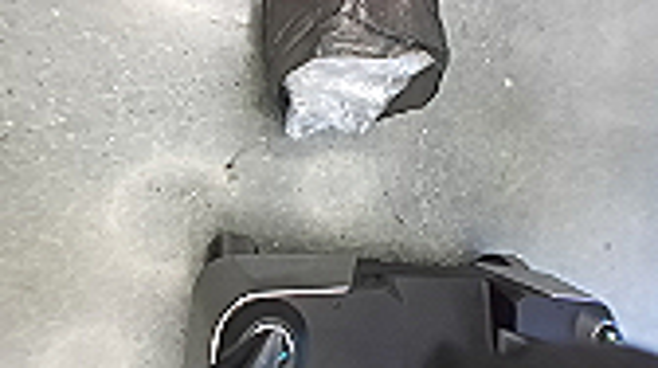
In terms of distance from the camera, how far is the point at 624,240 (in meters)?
1.068

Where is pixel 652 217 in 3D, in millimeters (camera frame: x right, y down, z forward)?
(1013, 104, 1112)

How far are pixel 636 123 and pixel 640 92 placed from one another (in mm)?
97

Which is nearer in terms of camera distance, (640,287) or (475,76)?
(475,76)

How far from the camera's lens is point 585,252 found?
1.008 metres

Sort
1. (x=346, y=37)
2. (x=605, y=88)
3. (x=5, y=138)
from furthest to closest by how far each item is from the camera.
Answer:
(x=605, y=88)
(x=5, y=138)
(x=346, y=37)

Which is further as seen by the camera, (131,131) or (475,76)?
(475,76)

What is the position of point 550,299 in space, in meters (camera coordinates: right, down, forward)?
(0.343, 0.179, 0.550)

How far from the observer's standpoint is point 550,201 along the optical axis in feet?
3.124

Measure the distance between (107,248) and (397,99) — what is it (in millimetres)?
557

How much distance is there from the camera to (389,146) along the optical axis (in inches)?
29.80

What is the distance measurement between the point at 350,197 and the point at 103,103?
1.522 ft

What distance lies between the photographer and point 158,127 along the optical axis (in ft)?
1.980

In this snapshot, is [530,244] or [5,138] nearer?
[5,138]

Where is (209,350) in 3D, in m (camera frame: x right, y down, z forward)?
(-0.128, 0.179, 0.382)

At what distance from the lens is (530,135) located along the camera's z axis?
918 mm

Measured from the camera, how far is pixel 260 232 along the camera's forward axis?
665mm

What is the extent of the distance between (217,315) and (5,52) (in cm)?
51.2

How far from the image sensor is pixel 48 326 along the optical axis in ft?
1.867

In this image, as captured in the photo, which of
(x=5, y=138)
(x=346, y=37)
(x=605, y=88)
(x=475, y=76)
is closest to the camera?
(x=346, y=37)

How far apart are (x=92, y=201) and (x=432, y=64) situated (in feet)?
1.902

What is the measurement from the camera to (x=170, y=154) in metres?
0.611

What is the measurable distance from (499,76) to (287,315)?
783 millimetres
